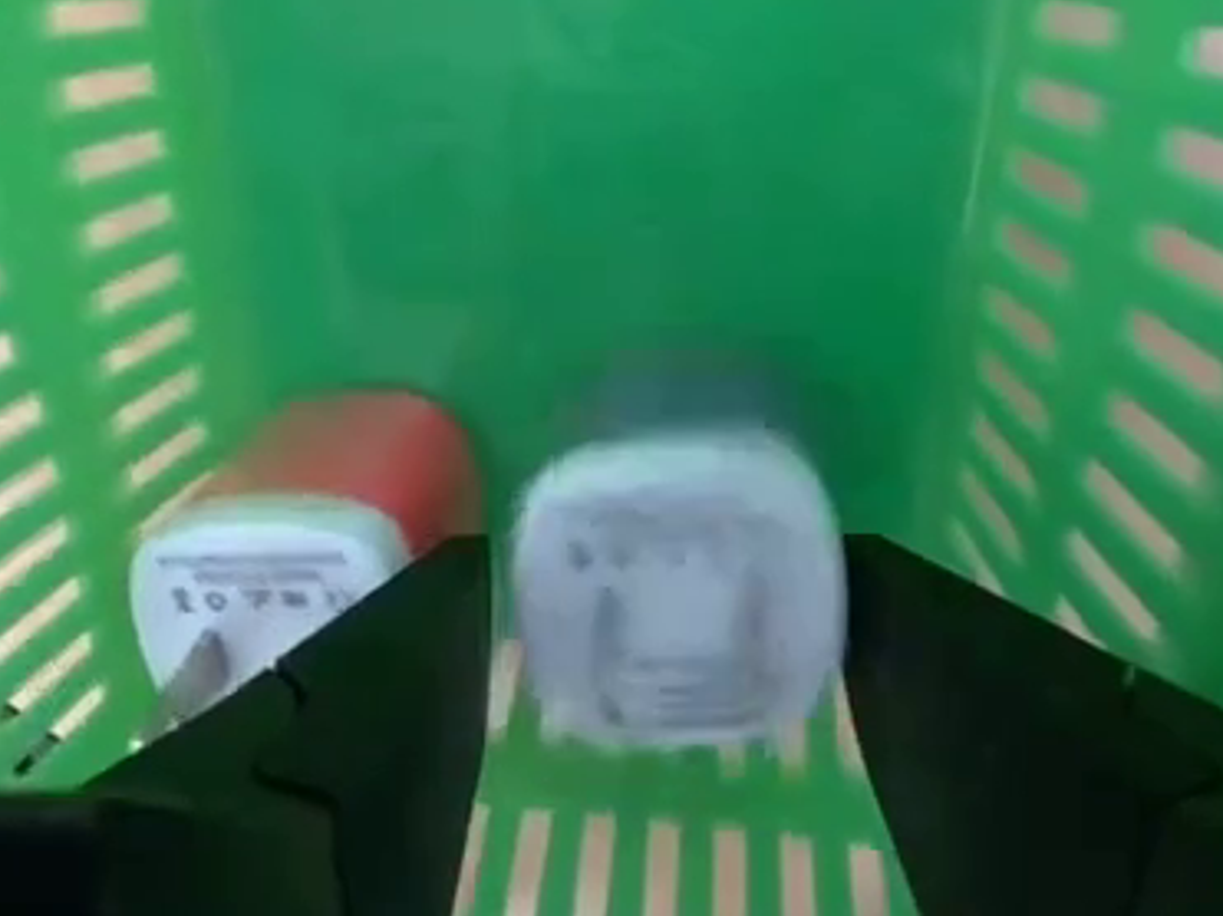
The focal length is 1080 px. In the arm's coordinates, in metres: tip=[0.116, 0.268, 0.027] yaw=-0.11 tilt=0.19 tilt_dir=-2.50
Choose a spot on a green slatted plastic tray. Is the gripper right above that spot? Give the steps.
Green slatted plastic tray: at (588, 93)
Going straight down, the gripper lands at: (661, 584)
Error right in the picture ≈ -0.013 m
Error up in the picture ≈ 0.041 m
Picture right, in the arm's axes = (cos(yaw), sin(yaw)) = (cos(-0.11), sin(-0.11)) = (0.994, -0.110)
Picture up, in the arm's axes = (-sin(yaw), cos(yaw)) = (0.110, 0.994)
Move = error right * picture right + error up * picture up = -0.013 * (0.994, -0.110) + 0.041 * (0.110, 0.994) = (-0.008, 0.042) m
Goal = tip + move = (0.116, 0.268) + (-0.008, 0.042) = (0.108, 0.310) m
Length of the move = sqrt((-0.008)^2 + 0.042^2) = 0.043 m
Lined up (within 0.02 m)? 0.043 >= 0.02, so no
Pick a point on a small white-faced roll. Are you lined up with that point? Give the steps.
Small white-faced roll: at (674, 588)
Going straight down, the gripper lands at: (661, 584)
Error right in the picture ≈ 0.002 m
Error up in the picture ≈ 0.003 m
Picture right, in the arm's axes = (cos(yaw), sin(yaw)) = (cos(-0.11), sin(-0.11)) = (0.994, -0.110)
Picture up, in the arm's axes = (-sin(yaw), cos(yaw)) = (0.110, 0.994)
Move = error right * picture right + error up * picture up = 0.002 * (0.994, -0.110) + 0.003 * (0.110, 0.994) = (0.002, 0.003) m
Goal = tip + move = (0.116, 0.268) + (0.002, 0.003) = (0.118, 0.271) m
Length of the move = sqrt(0.002^2 + 0.003^2) = 0.004 m
Lined up (within 0.02 m)? 0.004 < 0.02, so yes
